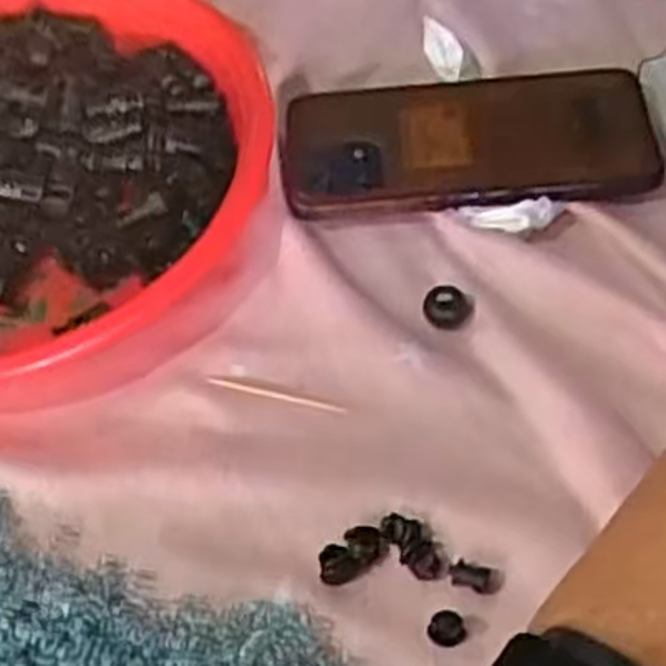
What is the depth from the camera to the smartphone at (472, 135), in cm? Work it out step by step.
Opposite edges: (280, 161), (656, 132)
True size across the line of sight ≈ 17.2 cm
Apparent size = sqrt((656 - 280)^2 + (161 - 132)^2) = 377 px
Focal length ≈ 1060 px
Distance = focal length * true size / apparent size = 1060 * 17.2 / 377 = 48.4 cm
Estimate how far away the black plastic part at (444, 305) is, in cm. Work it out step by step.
Opposite edges: (421, 306), (474, 306)
True size across the line of sight ≈ 2.2 cm
Apparent size = 474 - 421 = 53 px
Distance = focal length * true size / apparent size = 1060 * 2.2 / 53 = 44.0 cm
